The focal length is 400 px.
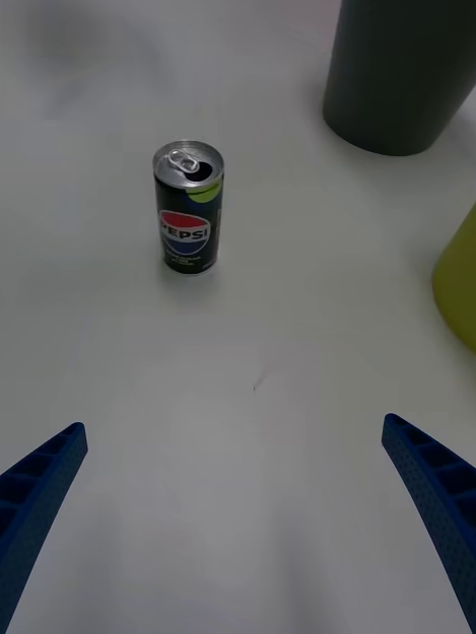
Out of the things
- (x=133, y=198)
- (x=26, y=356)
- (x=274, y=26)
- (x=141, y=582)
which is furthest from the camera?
(x=274, y=26)

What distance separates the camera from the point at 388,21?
14.96 inches

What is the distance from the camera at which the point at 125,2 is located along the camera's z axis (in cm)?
60.2

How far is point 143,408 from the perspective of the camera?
0.285 meters

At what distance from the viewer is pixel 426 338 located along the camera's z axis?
35.4 centimetres

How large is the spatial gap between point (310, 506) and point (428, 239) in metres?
0.299

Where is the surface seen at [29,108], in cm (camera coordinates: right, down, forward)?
(-23.8, -23.9, 44.7)

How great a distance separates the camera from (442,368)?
34.0cm

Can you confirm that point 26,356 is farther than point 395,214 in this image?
No

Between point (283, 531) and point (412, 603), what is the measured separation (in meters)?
0.090

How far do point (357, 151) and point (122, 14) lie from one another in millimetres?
415

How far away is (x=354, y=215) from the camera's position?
42.4cm

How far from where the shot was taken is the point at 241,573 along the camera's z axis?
0.240m

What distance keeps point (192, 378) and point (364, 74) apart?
0.375 metres

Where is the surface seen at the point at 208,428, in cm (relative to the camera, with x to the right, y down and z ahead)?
(-2.1, 7.9, 28.4)

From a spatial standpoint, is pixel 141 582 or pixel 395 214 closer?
pixel 141 582

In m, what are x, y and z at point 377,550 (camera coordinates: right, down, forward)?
(0.091, 0.153, 0.260)

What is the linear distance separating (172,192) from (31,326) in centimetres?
15.0

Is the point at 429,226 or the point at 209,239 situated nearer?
the point at 209,239

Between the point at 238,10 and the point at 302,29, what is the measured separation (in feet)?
0.361

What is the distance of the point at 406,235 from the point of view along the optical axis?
1.371ft

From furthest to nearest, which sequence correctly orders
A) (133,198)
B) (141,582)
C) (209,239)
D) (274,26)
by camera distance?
(274,26)
(133,198)
(209,239)
(141,582)

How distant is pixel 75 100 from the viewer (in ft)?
1.526
